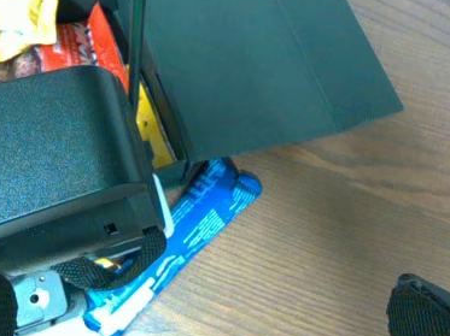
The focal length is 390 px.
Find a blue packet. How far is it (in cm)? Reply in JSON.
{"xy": [222, 190], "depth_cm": 32.0}
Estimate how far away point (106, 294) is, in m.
0.29
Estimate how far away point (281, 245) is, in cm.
35.8
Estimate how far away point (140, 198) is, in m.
0.12
